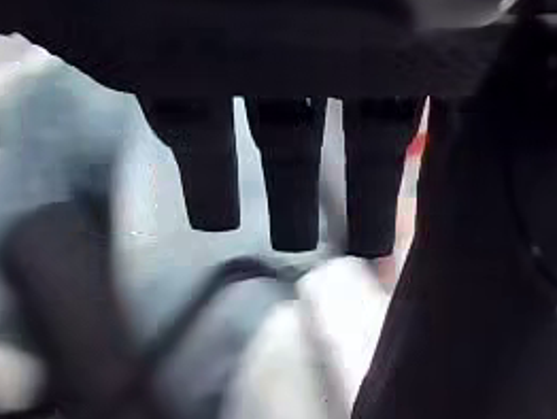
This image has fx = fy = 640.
### is the point at column 298, row 190 behind the point at column 477, row 73 depth-wise
(yes/no)
yes

### I want to know how far the point at column 192, row 60 is from the camera. In inches, please. Answer in a sentence.
It's about 2.7 inches away.

### Give me the range from the camera to the point at column 139, row 75. In inches, please. Answer in a sentence.
I'd estimate 2.9 inches.

### distance camera the point at column 356, row 322
In inches, please. Tell me briefly.
About 22.8 inches.

### What's the depth of the point at column 7, row 179 in this frame in inches? Tell me briefly.
Depth: 33.5 inches.

### How long would a straight line from the point at column 139, row 75 to the point at column 477, row 73 be in inches? Answer in a sentence.
That's roughly 1.4 inches.

